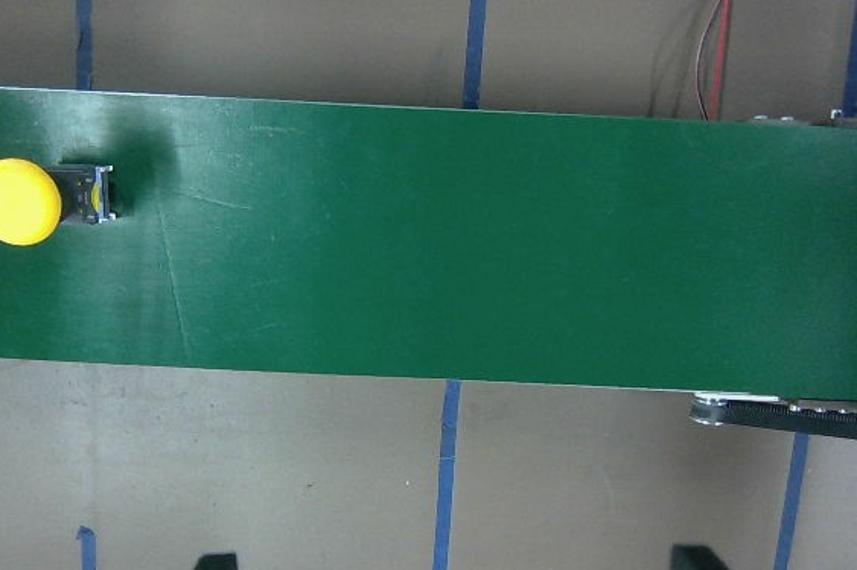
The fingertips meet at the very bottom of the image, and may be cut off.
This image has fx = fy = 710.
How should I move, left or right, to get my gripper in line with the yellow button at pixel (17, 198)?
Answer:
Left.
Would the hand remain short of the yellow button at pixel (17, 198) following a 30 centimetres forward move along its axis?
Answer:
No.
